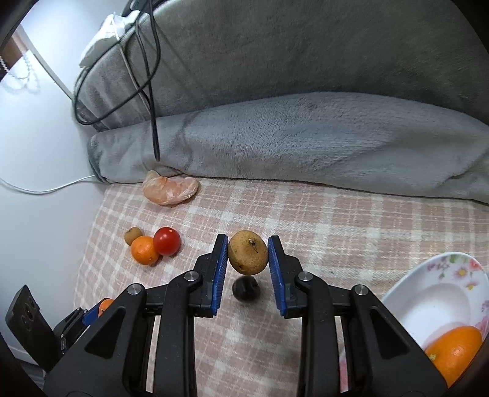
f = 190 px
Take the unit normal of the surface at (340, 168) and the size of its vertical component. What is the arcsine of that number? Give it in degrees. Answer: 26 deg.
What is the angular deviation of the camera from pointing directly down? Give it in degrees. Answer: 33 deg.
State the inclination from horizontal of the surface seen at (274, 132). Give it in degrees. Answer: 35 deg.
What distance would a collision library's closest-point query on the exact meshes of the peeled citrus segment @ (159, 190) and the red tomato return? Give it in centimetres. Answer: 3.7 cm.
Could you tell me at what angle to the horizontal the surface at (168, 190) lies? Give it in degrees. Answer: 12 deg.
